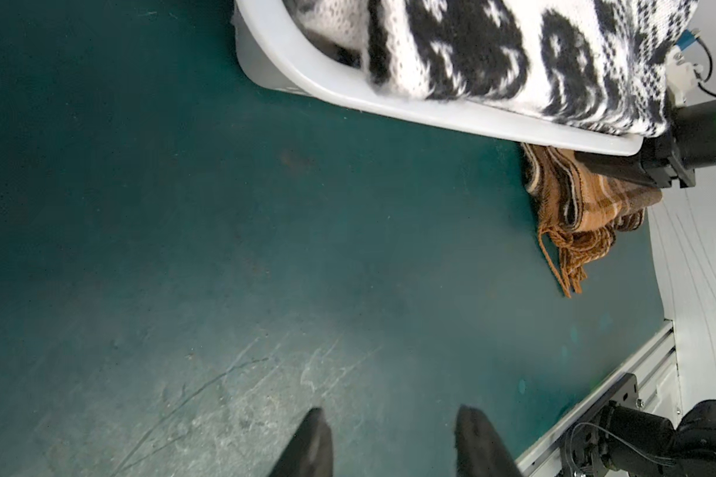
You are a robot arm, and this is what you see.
Is the scarf near (589, 200) positioned less than 620 mm from the arm's fingertips? Answer: yes
